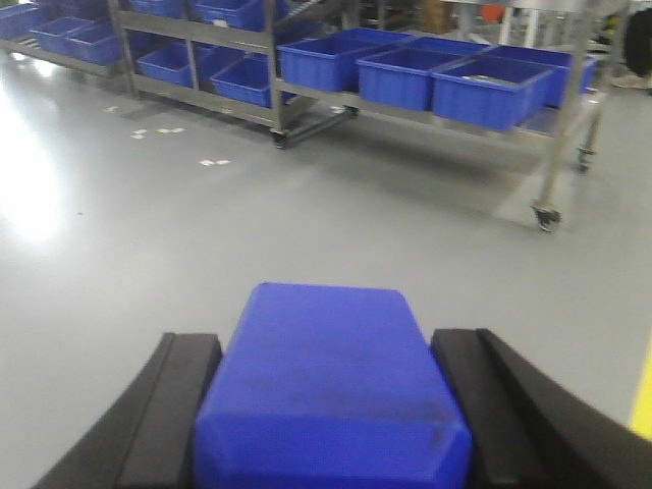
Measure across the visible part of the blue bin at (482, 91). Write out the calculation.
True size ≈ 43.9 cm
Opposite edges: (434, 84), (543, 101)
Size in the image = √((543 - 434)² + (101 - 84)²) = 110 px
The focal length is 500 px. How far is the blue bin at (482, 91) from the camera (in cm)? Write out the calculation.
Depth = focal length · true size / size in the image = 500 · 43.9 / 110 = 199.5 cm
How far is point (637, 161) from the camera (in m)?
2.495
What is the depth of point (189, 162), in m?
2.597
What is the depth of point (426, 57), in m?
2.408
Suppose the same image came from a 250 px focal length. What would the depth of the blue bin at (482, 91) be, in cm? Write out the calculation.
Depth = focal length · true size / size in the image = 250 · 43.9 / 110 = 99.8 cm
